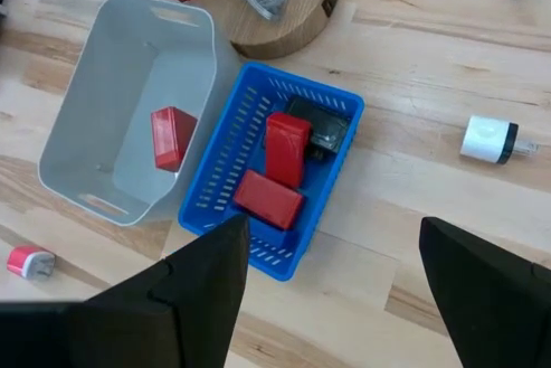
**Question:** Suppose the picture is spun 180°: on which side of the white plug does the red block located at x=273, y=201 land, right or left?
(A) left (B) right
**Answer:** B

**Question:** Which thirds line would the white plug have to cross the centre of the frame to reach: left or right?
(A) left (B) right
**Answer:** A

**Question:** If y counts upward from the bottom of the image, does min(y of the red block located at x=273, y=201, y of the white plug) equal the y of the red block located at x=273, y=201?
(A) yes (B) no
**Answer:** A

